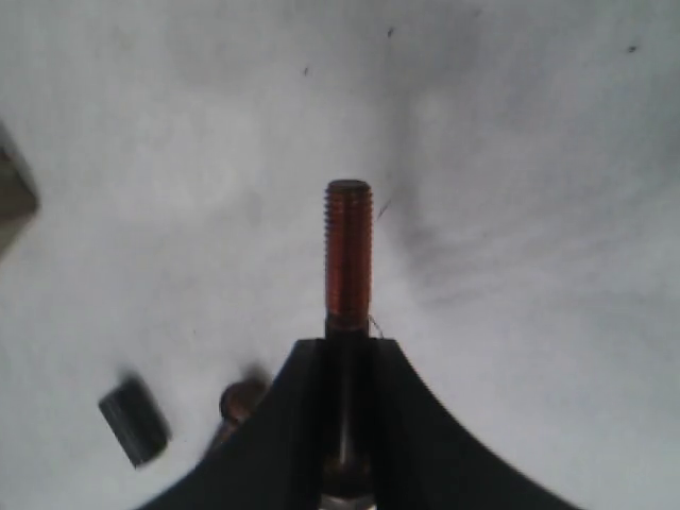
Input: What's the depth to the point at column 63, row 391 in mm? Tell me briefly.
Output: 271 mm, roughly.
Input: Distance of the loose black sleeve near column 134, row 422 from the lens in mm? Answer in a sentence.
Output: I'd say 240 mm.
Input: Distance of the point at column 149, row 142 from the lens in mm? Tell me briefly.
Output: 196 mm or so.
Input: How far away does the copper-coloured bolt near column 350, row 250 sit from the point where this was shot in mm? Answer in a sentence.
Output: The copper-coloured bolt near column 350, row 250 sits about 102 mm away.
Input: what is distance of the point at column 33, row 452 to the camera
Answer in mm. Tell me briefly.
Output: About 303 mm.
